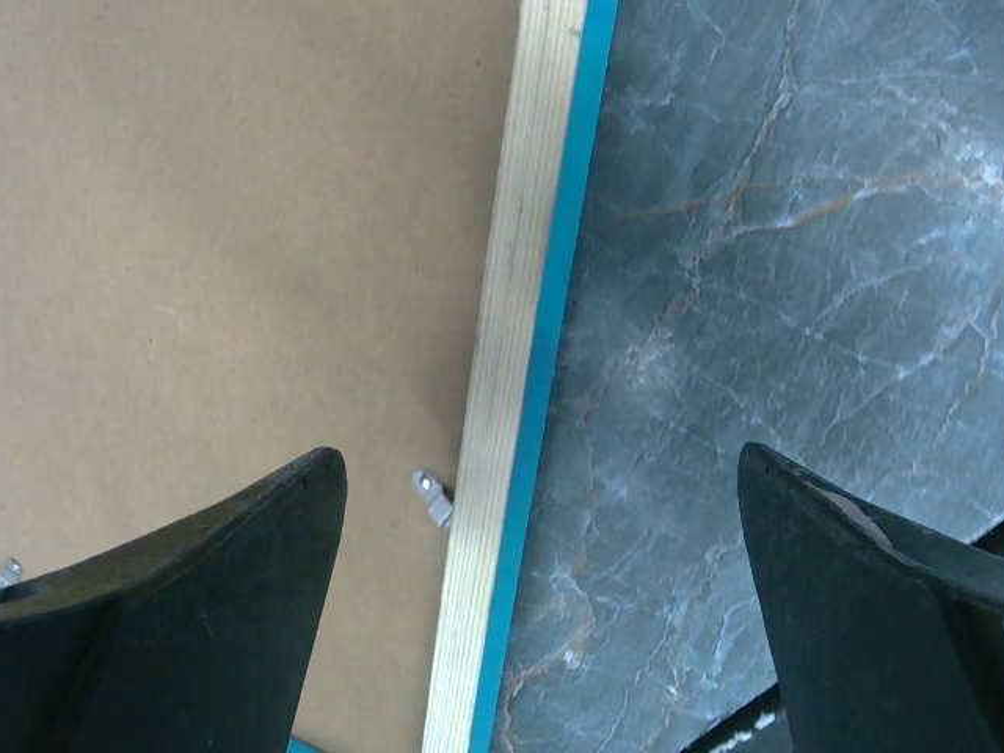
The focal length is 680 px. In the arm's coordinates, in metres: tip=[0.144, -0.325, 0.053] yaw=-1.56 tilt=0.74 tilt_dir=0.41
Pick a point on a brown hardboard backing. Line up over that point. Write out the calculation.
Brown hardboard backing: at (182, 179)
Going straight down, the gripper lands at: (590, 415)
Gap right in the picture ≈ -0.133 m
Gap up in the picture ≈ 0.066 m
Picture right, in the arm's axes = (cos(yaw), sin(yaw)) = (cos(-1.56), sin(-1.56)) = (0.011, -1.000)
Picture up, in the arm's axes = (-sin(yaw), cos(yaw)) = (1.000, 0.011)
Move = gap right × picture right + gap up × picture up = -0.133 × (0.011, -1.000) + 0.066 × (1.000, 0.011) = (0.065, 0.134) m
New position = tip + move = (0.144, -0.325) + (0.065, 0.134) = (0.209, -0.191) m
Distance to move = √(0.065² + 0.134²) = 0.149 m
Lined up before the move (within 0.02 m)? 0.149 ≥ 0.02, so no
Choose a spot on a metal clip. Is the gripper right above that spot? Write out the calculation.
Metal clip: at (427, 485)
Going straight down, the gripper lands at: (590, 415)
Gap right in the picture ≈ -0.051 m
Gap up in the picture ≈ -0.027 m
Picture right, in the arm's axes = (cos(yaw), sin(yaw)) = (cos(-1.56), sin(-1.56)) = (0.011, -1.000)
Picture up, in the arm's axes = (-sin(yaw), cos(yaw)) = (1.000, 0.011)
Move = gap right × picture right + gap up × picture up = -0.051 × (0.011, -1.000) + (-0.027) × (1.000, 0.011) = (-0.028, 0.051) m
New position = tip + move = (0.144, -0.325) + (-0.028, 0.051) = (0.116, -0.274) m
Distance to move = √((-0.028)² + 0.051²) = 0.058 m
Lined up (within 0.02 m)? 0.058 ≥ 0.02, so no
